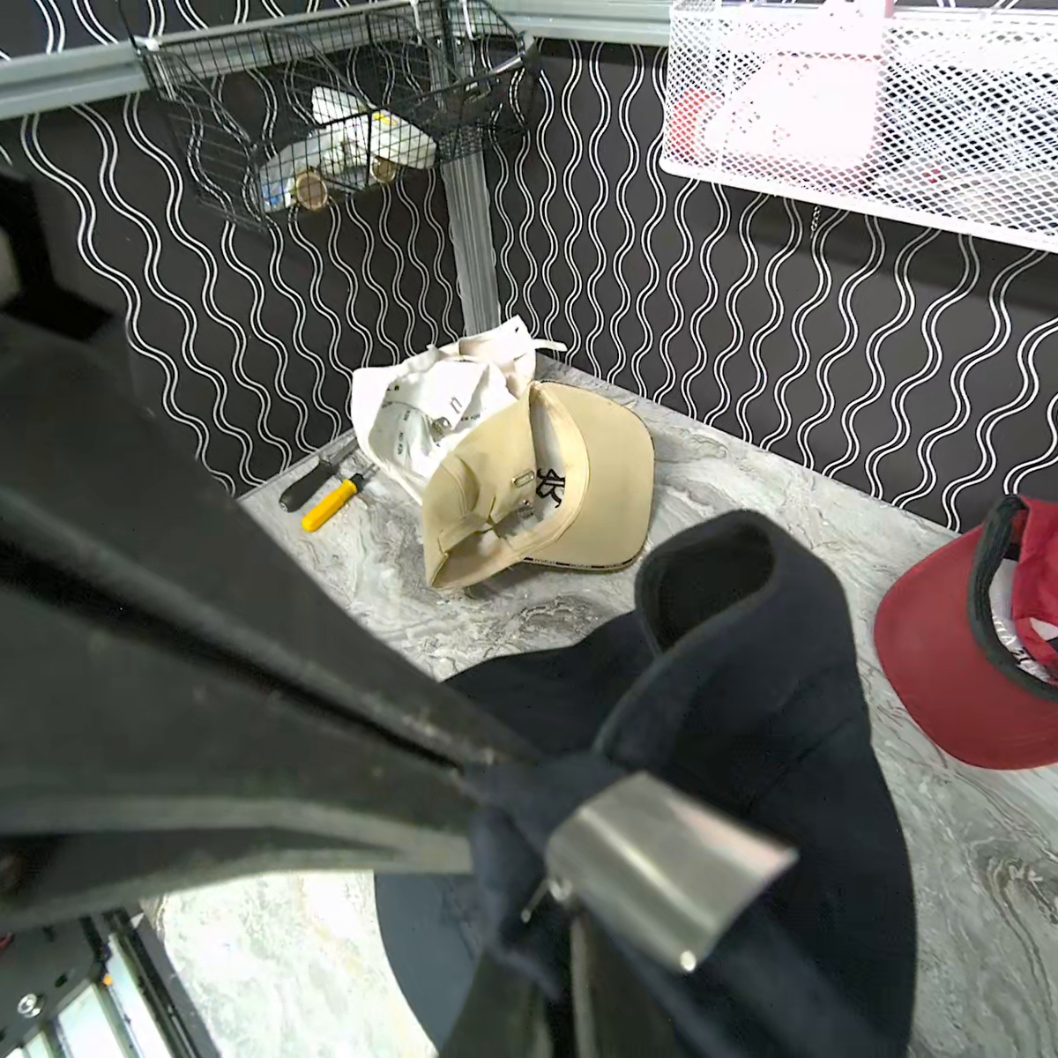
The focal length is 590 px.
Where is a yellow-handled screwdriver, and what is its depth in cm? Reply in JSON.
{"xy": [346, 490], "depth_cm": 69.4}
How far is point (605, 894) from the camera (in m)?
0.074
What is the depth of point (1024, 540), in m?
0.487
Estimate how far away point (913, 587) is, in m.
0.514
